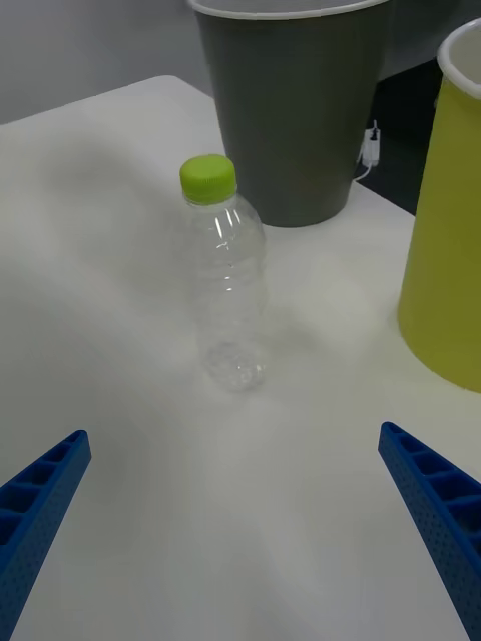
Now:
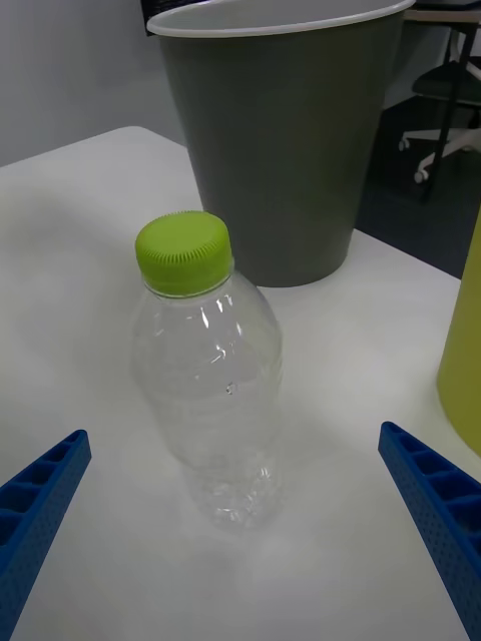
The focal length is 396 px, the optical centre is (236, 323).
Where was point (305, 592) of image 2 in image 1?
[276, 431]
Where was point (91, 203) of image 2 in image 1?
[129, 148]
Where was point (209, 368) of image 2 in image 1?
[219, 252]
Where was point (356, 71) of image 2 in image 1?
[352, 49]
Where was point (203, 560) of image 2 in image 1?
[208, 409]
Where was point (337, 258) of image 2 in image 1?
[335, 206]
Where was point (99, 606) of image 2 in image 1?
[136, 430]
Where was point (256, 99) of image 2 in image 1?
[271, 69]
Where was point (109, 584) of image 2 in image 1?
[143, 418]
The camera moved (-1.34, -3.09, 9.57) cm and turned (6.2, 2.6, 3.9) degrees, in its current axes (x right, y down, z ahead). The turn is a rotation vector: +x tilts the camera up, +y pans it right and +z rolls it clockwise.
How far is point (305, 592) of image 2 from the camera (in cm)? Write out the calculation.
In image 1: (276, 431)
Lens distortion: too large to triangulate
Depth: about 22.4 cm
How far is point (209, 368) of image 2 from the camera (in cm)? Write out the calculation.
In image 1: (219, 252)
Lens distortion: small
Corrected for the turn = (219, 252) rotated by (-6.2, -2.6, -3.9) degrees = (198, 297)
Parallax in y = 297 - 368 = -71 px
Pixels from centre = 297 - 323 = -26 px
Depth = (focal length * move down - pixels from centre * move ahead) / parallax = (396 * (-3.09) - (-26) * 9.57) / (-71) = (-1223.64 - (-248.82)) / (-71) = -974.82 / (-71) = 13.7 cm
